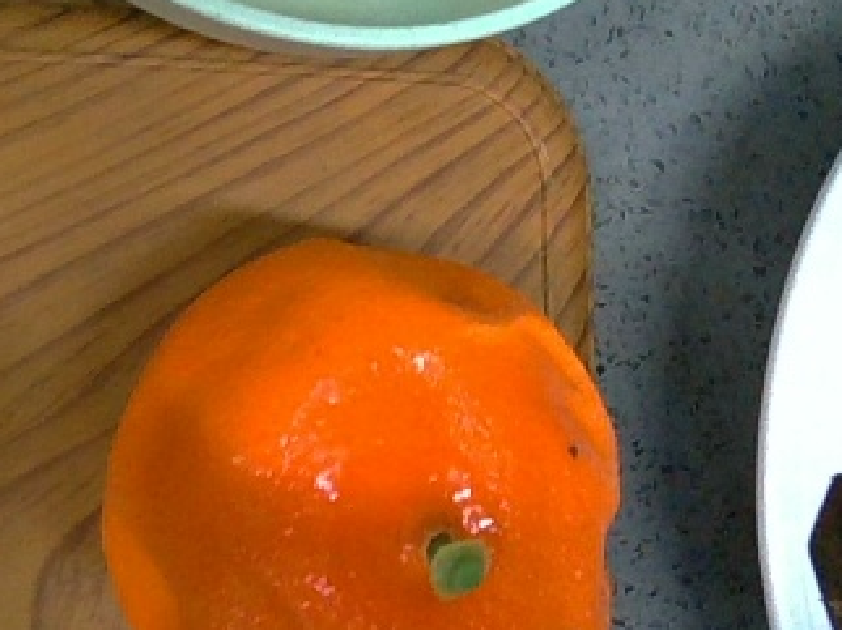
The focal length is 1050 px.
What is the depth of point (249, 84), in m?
0.178
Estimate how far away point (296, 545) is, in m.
0.122
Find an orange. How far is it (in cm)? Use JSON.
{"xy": [356, 500], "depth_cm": 12.3}
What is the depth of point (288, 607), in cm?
12.1
